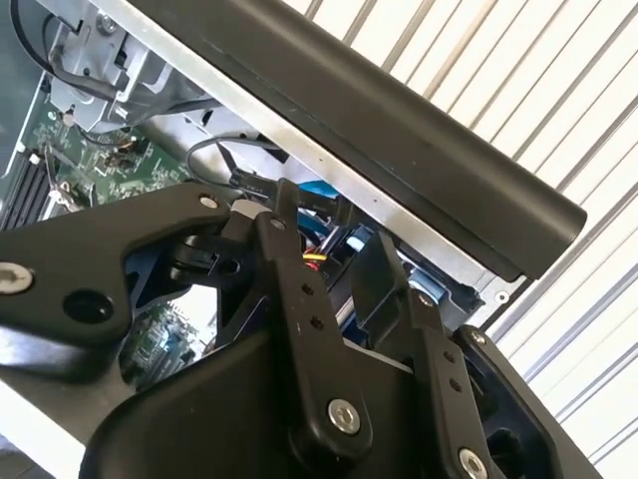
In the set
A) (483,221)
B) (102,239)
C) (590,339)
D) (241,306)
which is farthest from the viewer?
(590,339)

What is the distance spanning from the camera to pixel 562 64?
0.280 metres

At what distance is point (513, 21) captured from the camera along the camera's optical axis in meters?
0.285

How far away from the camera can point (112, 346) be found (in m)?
0.063

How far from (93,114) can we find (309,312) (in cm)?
26.8

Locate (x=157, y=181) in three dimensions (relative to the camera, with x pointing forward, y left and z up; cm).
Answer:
(36.6, 15.0, 5.4)

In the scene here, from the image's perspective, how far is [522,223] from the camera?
5.68 inches

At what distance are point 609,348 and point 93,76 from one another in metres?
0.432

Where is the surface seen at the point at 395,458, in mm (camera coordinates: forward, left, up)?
(69, -14, -39)

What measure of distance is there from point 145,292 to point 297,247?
4.2 centimetres

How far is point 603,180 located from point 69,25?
0.397 meters

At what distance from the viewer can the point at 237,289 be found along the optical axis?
0.109m

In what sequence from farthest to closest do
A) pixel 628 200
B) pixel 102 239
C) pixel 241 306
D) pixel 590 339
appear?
pixel 590 339 → pixel 628 200 → pixel 241 306 → pixel 102 239

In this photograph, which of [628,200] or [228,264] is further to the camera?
[628,200]

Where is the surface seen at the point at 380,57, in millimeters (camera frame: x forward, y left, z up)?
(315, -50, 145)

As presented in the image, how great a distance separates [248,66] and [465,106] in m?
0.202

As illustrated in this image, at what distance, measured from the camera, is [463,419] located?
0.076 m

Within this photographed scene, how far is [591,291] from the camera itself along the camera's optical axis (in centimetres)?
30.1

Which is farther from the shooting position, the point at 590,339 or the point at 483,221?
the point at 590,339

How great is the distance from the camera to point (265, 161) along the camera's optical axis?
24.5 centimetres

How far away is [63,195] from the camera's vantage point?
15.36 inches

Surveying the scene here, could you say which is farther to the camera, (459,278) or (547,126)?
(547,126)

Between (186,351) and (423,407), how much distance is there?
1.154ft
